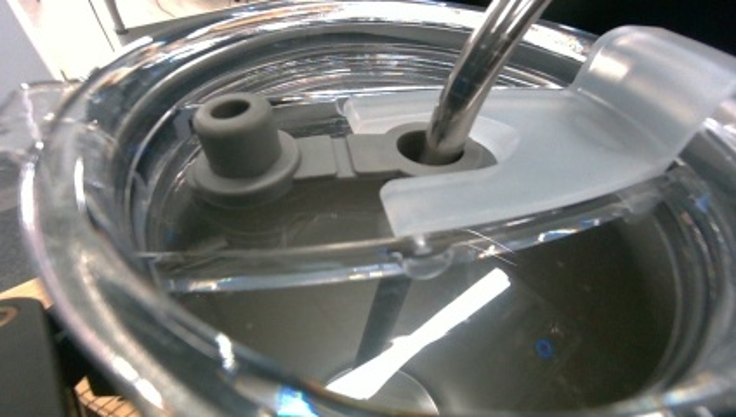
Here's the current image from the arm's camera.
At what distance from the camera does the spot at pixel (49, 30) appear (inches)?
58
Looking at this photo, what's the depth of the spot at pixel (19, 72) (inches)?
48
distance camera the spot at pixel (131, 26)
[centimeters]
147
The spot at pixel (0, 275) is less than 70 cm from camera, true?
No
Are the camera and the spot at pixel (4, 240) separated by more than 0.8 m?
Yes
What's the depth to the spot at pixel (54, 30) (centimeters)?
149
